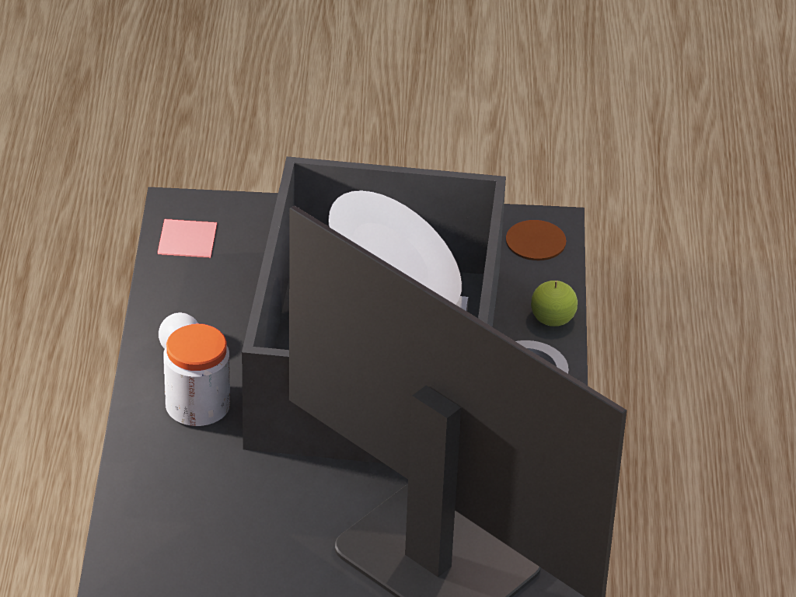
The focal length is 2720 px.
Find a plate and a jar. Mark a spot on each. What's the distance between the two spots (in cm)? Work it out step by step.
Plate: pixel (398, 239), depth ≈ 362.0 cm
Jar: pixel (197, 375), depth ≈ 348.3 cm
Difference across the image ≈ 31.2 cm
Depth difference = 362.0 − 348.3 = 13.7 cm
Total distance = √(difference across the image² + depth difference²) = √(31.2² + 13.7²) = 34.1 cm
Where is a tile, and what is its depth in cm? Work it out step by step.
Position in the image: (187, 238)
Opposite edges: (161, 236), (213, 240)
Size in the image = √((213 − 161)² + (240 − 236)²) = 52 px
Actual size ≈ 7.3 cm
Depth = focal length × actual size ÷ size in the image = 2720 × 7.3 ÷ 52 = 381.8 cm
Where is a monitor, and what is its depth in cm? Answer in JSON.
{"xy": [450, 431], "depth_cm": 318.9}
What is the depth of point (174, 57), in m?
5.506
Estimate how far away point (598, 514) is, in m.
3.099
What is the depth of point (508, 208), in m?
3.904
